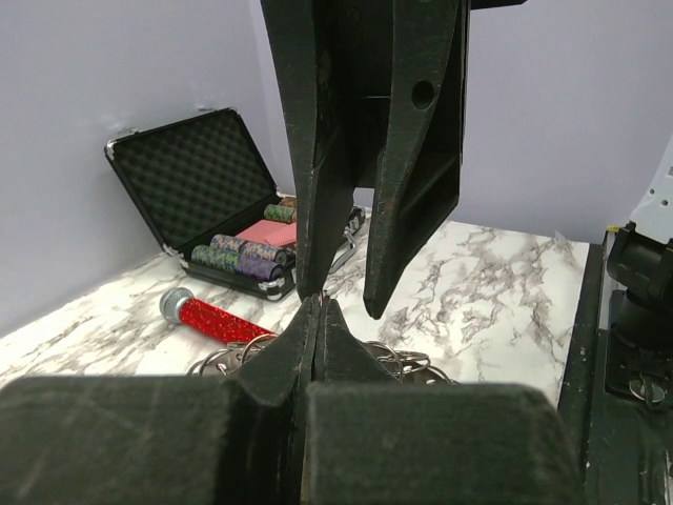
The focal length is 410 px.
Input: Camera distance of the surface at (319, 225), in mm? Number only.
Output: 164
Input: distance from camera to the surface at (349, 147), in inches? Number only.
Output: 7.5
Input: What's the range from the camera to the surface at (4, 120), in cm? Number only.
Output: 55.8
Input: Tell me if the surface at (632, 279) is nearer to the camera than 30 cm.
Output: no
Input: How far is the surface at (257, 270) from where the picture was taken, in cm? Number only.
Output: 63.1
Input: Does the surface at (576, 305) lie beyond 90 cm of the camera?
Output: no
